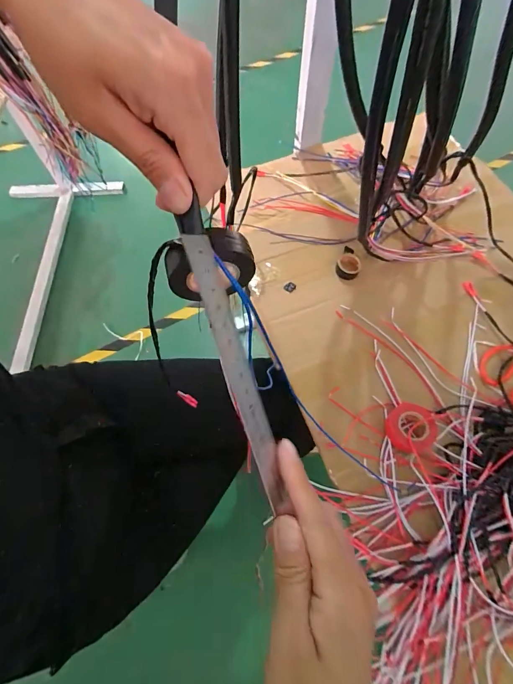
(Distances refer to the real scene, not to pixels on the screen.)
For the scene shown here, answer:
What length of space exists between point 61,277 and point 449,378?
1.310 meters

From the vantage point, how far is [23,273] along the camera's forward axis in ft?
4.182

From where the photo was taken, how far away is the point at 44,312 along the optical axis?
118.2cm

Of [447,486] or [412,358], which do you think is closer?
[447,486]

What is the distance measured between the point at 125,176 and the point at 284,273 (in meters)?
1.209

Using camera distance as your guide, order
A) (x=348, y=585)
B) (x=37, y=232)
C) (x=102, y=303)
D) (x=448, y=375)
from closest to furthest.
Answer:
1. (x=348, y=585)
2. (x=448, y=375)
3. (x=102, y=303)
4. (x=37, y=232)

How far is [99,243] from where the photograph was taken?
4.392ft

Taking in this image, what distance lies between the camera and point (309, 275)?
0.520 meters

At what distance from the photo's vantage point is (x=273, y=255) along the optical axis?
536 mm

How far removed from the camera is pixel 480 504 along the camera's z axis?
380mm

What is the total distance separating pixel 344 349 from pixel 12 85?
957 millimetres

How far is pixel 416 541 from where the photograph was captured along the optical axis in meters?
0.372

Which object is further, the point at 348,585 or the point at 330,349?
the point at 330,349

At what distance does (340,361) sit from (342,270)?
146 mm

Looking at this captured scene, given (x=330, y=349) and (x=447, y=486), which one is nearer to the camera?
(x=447, y=486)

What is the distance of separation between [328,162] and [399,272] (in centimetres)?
26.6

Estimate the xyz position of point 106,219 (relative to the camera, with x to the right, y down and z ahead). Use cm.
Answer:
(-61.5, -50.2, 137.8)

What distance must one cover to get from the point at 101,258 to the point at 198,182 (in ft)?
4.250

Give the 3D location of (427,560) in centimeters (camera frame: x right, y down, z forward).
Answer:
(18.2, 23.3, 35.7)

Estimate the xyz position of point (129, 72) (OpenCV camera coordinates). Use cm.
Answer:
(-5.4, -11.5, 14.3)

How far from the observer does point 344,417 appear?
0.438 metres

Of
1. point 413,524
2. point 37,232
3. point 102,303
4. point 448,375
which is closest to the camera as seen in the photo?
point 413,524

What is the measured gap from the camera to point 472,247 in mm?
523
